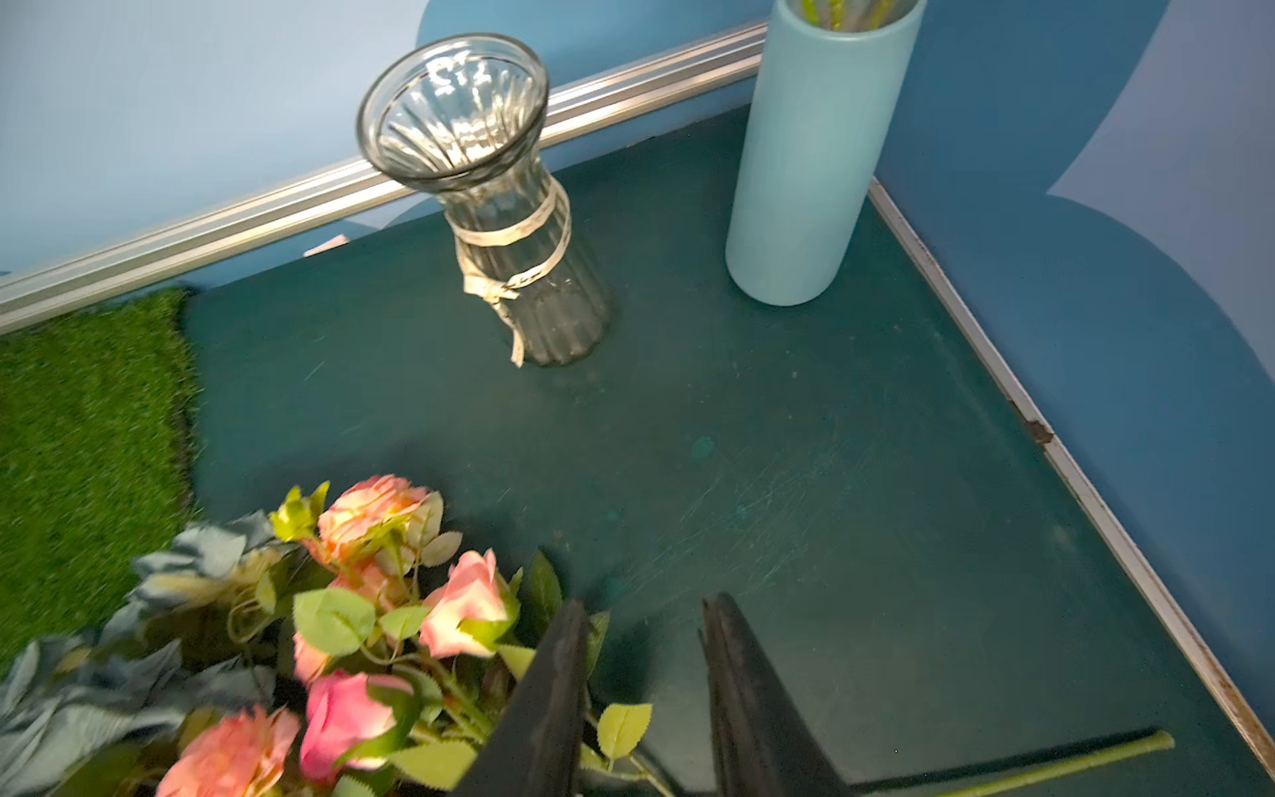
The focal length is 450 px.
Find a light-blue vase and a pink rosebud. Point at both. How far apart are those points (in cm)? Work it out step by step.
Light-blue vase: at (830, 78), depth ≈ 22.5 cm
Pink rosebud: at (467, 599), depth ≈ 29.3 cm
Offset in the image plane ≈ 34.7 cm
Depth offset = 29.3 - 22.5 = 6.8 cm
Distance = sqrt(offset in the image plane^2 + depth offset^2) = sqrt(34.7^2 + 6.8^2) = 35.4 cm
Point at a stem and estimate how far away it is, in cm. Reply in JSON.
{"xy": [1073, 765], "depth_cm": 26.9}
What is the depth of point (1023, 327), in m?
0.354
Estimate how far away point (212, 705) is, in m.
0.281
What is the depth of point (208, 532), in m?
0.311
